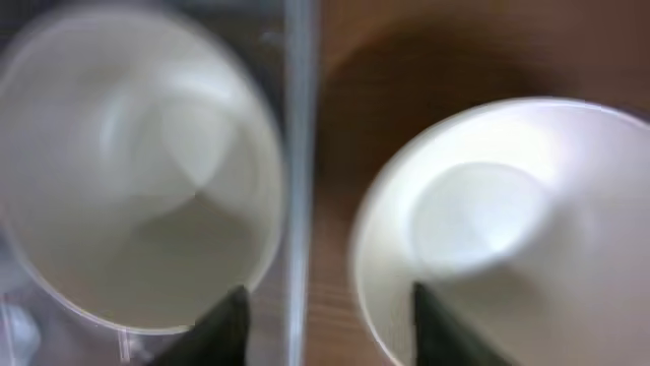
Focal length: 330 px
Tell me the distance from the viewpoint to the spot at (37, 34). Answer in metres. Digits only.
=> 0.165
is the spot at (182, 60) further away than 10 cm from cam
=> yep
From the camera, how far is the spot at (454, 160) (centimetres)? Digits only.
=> 22.0
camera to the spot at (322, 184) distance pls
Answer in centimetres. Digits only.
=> 24.1
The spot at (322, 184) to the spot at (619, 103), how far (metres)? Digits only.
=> 0.195
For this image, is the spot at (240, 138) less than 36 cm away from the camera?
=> yep
